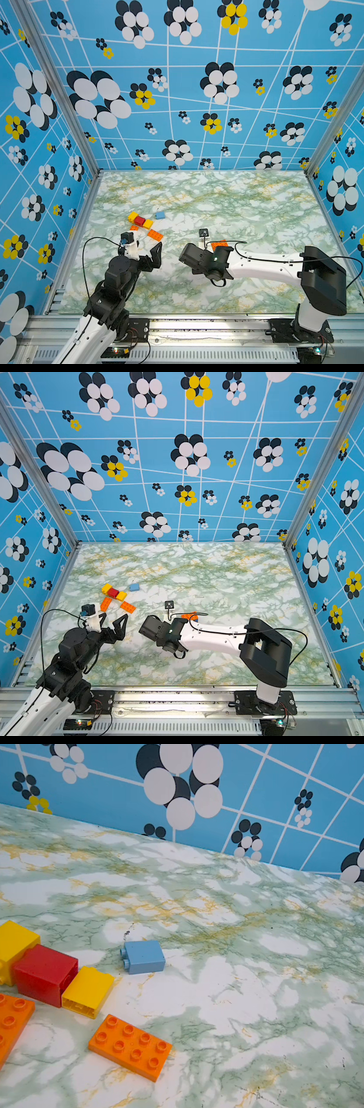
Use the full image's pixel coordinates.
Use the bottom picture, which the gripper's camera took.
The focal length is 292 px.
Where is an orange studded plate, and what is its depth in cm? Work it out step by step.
Position in the image: (129, 1047)
Endpoints: (97, 1030), (164, 1064)
Apparent size = √((164 - 97)² + (1064 - 1030)²) = 75 px
Physical size ≈ 6.4 cm
Depth = focal length · physical size / apparent size = 292 · 6.4 / 75 = 24.9 cm
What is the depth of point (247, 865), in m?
0.60
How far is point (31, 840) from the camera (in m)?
0.42
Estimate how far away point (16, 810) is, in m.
0.47
